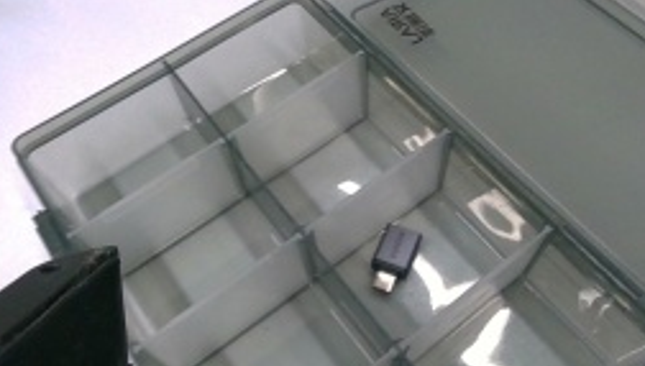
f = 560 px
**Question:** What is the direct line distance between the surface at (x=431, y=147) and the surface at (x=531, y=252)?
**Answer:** I'd say 1.9 inches.

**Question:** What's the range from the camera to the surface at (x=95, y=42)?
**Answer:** Depth: 11.5 inches.

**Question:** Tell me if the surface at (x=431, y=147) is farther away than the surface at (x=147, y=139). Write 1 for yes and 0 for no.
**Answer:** 0

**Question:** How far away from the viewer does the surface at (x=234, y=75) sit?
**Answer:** 9.8 inches or so.

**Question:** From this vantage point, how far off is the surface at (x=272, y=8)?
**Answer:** Maybe 9.4 inches.

